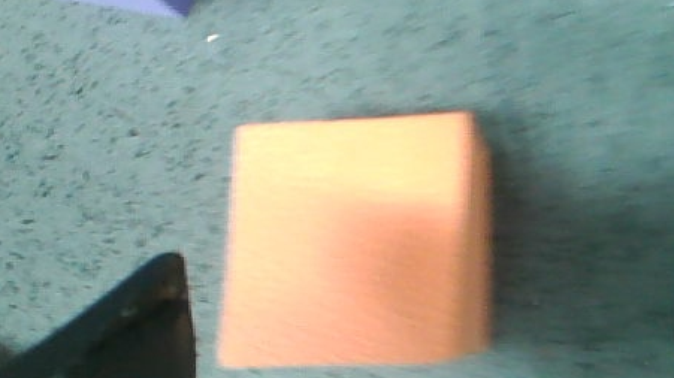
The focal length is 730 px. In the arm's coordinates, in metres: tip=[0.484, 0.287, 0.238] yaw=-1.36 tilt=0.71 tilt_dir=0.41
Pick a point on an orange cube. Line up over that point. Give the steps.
Orange cube: at (359, 266)
Where the gripper would land: (507, 324)
Error right in the image ≈ -0.029 m
Error up in the image ≈ 0.012 m
Image right, in the arm's axes = (cos(yaw), sin(yaw)) = (cos(-1.36), sin(-1.36)) = (0.209, -0.978)
Image up, in the arm's axes = (-sin(yaw), cos(yaw)) = (0.978, 0.209)
Move = error right × image right + error up × image up = -0.029 × (0.209, -0.978) + 0.012 × (0.978, 0.209) = (0.006, 0.031) m
Target = tip + move = (0.484, 0.287) + (0.006, 0.031) = (0.490, 0.318) m
Length of the move = √(0.006² + 0.031²) = 0.032 m
Lined up already (within 0.02 m)? 0.032 ≥ 0.02, so no
